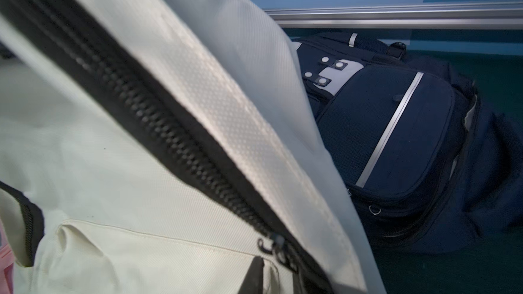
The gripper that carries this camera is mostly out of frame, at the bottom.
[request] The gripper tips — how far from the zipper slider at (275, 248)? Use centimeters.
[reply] Around 3.1 centimeters.
